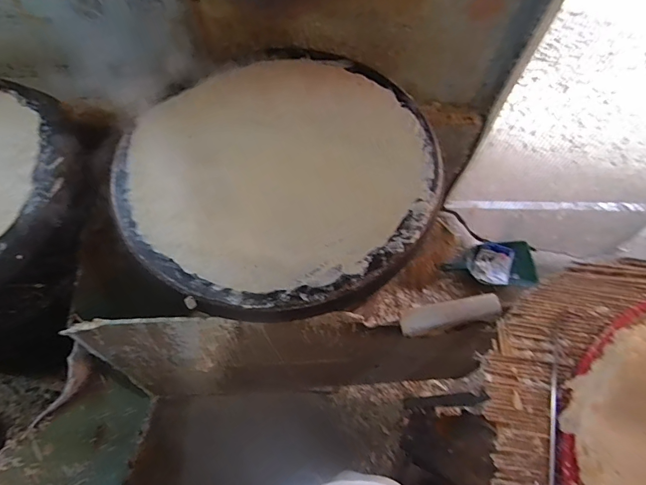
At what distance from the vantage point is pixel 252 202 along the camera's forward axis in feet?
2.187

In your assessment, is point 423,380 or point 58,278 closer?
point 58,278

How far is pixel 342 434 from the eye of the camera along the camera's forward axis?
3.798 ft

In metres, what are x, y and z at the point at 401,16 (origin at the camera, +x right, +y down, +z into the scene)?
(0.173, -0.515, 0.916)

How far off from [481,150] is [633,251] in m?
0.733

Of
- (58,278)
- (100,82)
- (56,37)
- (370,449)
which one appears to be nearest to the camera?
(58,278)

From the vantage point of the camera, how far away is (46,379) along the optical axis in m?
0.937

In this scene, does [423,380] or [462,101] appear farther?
[423,380]

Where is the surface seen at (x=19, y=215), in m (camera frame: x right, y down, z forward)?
(-0.557, -0.048, 0.638)

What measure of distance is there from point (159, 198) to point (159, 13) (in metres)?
0.499

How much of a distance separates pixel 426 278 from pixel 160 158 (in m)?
1.015

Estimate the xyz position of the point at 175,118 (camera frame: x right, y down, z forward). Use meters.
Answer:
(-0.304, -0.251, 0.753)

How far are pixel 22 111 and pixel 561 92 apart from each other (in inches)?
48.72

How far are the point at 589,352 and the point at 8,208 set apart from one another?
3.370 ft

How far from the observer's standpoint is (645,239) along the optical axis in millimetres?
1517

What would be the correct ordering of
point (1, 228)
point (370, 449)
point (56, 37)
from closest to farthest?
1. point (1, 228)
2. point (56, 37)
3. point (370, 449)

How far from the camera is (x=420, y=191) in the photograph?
27.83 inches

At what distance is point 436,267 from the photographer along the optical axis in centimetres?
139.0

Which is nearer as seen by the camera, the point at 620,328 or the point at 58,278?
the point at 620,328

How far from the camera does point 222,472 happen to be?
1.126 metres

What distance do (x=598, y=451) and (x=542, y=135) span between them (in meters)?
0.824

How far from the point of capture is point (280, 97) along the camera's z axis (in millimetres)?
753

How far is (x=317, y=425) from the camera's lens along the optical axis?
3.855 ft
